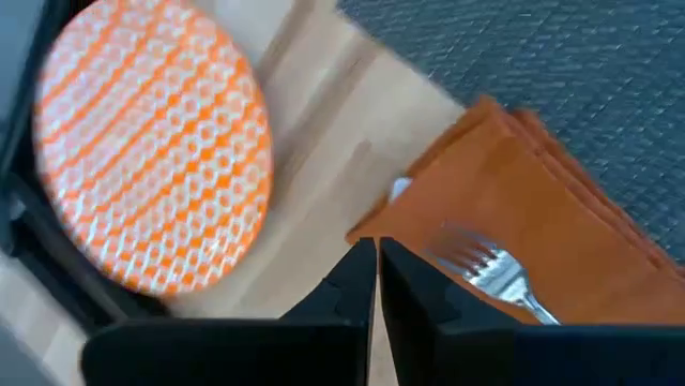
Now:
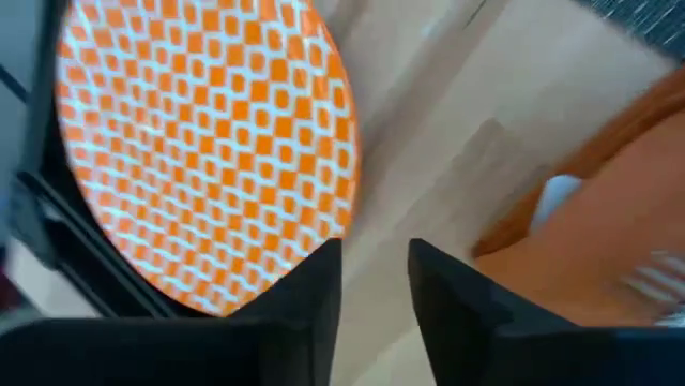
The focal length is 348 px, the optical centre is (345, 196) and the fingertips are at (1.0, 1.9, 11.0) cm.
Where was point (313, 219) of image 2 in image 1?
[241, 211]
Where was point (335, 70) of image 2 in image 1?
[259, 100]
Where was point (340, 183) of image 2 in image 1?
[261, 182]
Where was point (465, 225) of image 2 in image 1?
[348, 215]
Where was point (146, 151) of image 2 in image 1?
[112, 155]
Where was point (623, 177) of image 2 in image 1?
[431, 178]
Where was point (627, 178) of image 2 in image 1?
[433, 179]
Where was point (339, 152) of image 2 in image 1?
[260, 160]
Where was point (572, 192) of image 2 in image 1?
[405, 188]
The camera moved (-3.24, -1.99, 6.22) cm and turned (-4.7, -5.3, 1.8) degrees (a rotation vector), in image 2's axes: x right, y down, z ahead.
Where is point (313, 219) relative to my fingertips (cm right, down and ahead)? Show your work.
Same point in image 1: (241, 211)
Lens distortion: small
With the camera's turn undone = (241, 211) rotated by (4.7, 5.3, -1.8) degrees = (275, 185)
Parallax in x = 275 − 313 = -38 px
Pixels from centre = 275 − 345 = -70 px
Depth = (focal length × move right − pixels from centre × move ahead) ÷ parallax = (348 × (-3.24) − (-70) × 6.22) ÷ (-38) = (-1127.52 − (-435.4)) ÷ (-38) = -692.12 ÷ (-38) = 18.2 cm
Right of the camera = (x − centre x) × depth ÷ focal length = (313 − 345) × 18.2 ÷ 348 = -1.7 cm
Down from the camera = (y − centre y) × depth ÷ focal length = (219 − 196) × 18.2 ÷ 348 = 1.2 cm
From the fingertips = (right, down, depth) − fingertips = (-1.7, 1.2, 18.2) − (1.0, 1.9, 11.0) = (-2.7, -0.7, 7.2) cm
If I closed now, would that point be between the fingertips? no
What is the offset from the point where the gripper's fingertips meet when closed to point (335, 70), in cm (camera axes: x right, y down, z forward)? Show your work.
Same point in image 1: (259, 100)
Lens distortion: small
With the camera's turn undone = (259, 100) rotated by (4.7, 5.3, -1.8) degrees = (287, 73)
Parallax in x = 287 − 335 = -48 px
Pixels from centre = 287 − 345 = -58 px
Depth = (focal length × move right − pixels from centre × move ahead) ÷ parallax = (348 × (-3.24) − (-58) × 6.22) ÷ (-48) = (-1127.52 − (-360.76)) ÷ (-48) = -766.76 ÷ (-48) = 16.0 cm
Right of the camera = (x − centre x) × depth ÷ focal length = (335 − 345) × 16.0 ÷ 348 = -0.5 cm
Down from the camera = (y − centre y) × depth ÷ focal length = (70 − 196) × 16.0 ÷ 348 = -5.8 cm
From the fingertips = (right, down, depth) − fingertips = (-0.5, -5.8, 16.0) − (1.0, 1.9, 11.0) = (-1.5, -7.7, 5.0) cm
If I closed now, would that point be between the fingertips? no
